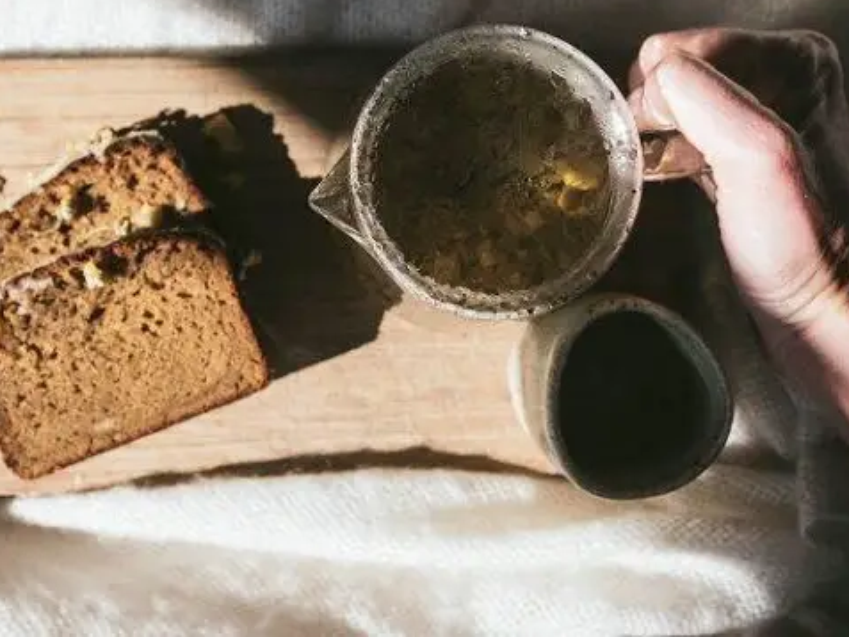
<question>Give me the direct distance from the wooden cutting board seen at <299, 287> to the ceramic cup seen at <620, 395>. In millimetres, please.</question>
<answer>118 millimetres</answer>
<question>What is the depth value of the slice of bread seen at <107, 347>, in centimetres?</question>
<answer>66.1 centimetres</answer>
